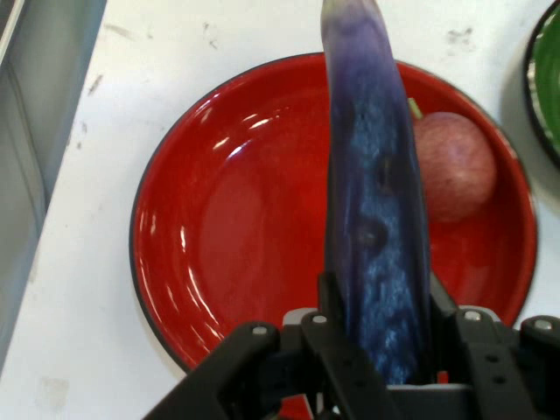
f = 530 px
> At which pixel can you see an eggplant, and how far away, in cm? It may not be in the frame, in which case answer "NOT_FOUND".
(376, 220), 15.6 centimeters
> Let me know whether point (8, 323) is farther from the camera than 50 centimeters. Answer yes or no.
yes
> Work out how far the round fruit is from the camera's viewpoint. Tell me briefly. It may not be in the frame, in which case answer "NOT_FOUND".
Looks like 29.8 centimeters.
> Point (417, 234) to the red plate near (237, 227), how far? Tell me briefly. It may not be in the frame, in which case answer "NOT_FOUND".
It's about 20.9 centimeters.
